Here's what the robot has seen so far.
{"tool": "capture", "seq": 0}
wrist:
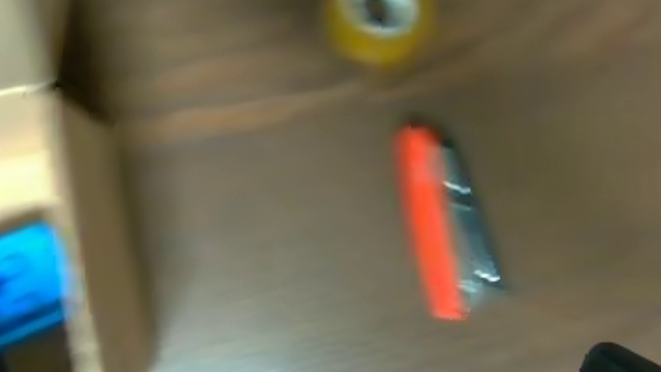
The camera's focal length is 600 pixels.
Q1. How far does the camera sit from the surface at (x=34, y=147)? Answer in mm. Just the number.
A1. 310

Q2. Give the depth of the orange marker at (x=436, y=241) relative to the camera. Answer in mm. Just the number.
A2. 325

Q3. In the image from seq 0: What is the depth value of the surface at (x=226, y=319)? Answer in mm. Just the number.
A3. 330

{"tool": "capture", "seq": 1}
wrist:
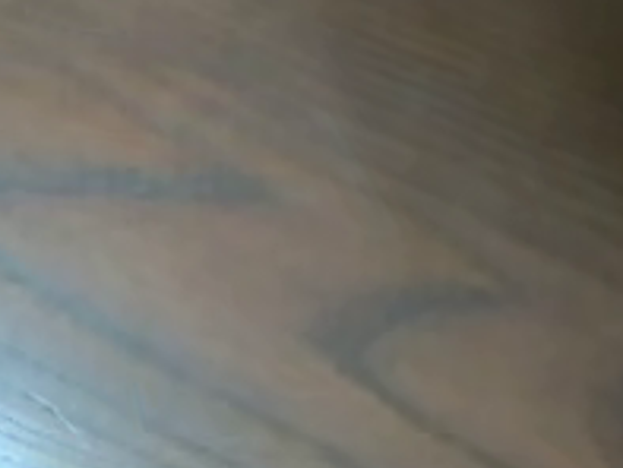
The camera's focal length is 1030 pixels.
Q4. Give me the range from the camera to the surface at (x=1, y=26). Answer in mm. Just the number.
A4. 325

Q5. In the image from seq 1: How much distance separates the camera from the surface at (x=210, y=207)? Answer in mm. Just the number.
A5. 334

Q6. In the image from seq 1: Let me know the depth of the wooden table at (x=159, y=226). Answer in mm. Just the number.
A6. 331

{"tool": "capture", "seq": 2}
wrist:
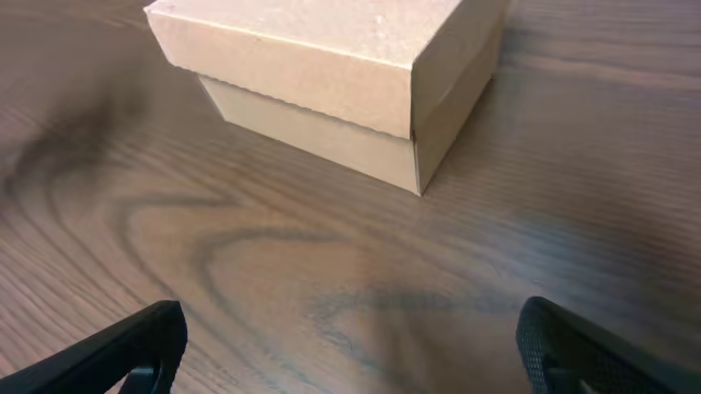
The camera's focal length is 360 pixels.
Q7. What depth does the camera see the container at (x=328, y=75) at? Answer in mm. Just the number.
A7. 178

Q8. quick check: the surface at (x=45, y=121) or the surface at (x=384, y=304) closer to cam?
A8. surface at (x=384, y=304)

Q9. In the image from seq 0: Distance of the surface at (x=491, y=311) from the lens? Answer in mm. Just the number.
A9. 345

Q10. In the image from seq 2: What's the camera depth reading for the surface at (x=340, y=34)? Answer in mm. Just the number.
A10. 170

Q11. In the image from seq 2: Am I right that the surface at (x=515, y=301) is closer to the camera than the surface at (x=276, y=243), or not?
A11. Yes.

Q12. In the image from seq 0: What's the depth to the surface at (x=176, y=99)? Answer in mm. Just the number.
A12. 337

